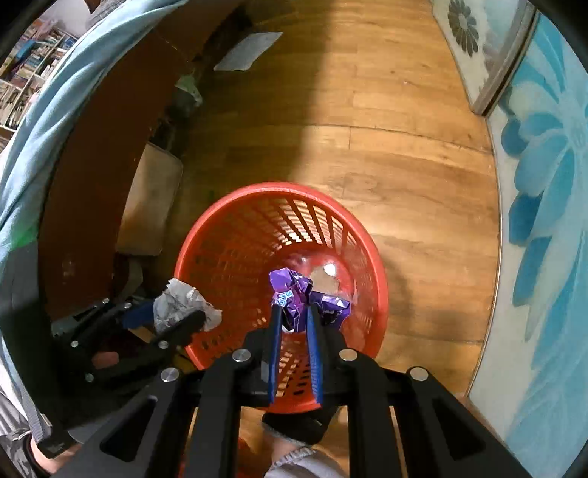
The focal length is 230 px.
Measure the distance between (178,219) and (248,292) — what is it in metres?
0.34

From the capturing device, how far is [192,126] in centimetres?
66.6

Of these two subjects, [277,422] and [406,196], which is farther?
[406,196]

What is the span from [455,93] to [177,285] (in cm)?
78.4

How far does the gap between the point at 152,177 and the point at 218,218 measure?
393mm

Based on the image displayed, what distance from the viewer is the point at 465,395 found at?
338 mm

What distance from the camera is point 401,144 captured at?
1.565ft

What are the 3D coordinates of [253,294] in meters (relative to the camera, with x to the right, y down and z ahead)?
(-0.082, 0.111, 0.454)

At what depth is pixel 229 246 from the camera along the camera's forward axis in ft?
1.15

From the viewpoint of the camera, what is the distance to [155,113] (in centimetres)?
29.0

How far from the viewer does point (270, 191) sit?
26.6 cm

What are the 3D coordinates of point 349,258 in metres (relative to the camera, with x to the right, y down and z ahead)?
(0.093, 0.032, 0.381)

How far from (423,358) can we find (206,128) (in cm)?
85.5

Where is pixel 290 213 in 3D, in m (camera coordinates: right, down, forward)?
(-0.005, -0.036, 0.322)

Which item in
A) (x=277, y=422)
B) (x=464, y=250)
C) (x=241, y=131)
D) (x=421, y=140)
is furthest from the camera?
(x=241, y=131)

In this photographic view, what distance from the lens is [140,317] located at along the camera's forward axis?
0.525ft

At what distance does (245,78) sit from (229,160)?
34.3 centimetres

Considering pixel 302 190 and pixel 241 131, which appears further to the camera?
pixel 241 131

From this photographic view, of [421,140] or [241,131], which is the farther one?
[241,131]

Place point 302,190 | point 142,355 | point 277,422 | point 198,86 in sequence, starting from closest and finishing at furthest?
point 142,355 → point 302,190 → point 277,422 → point 198,86

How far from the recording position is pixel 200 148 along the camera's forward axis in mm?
636

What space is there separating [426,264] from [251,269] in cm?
35.5

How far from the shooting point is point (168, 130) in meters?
0.67
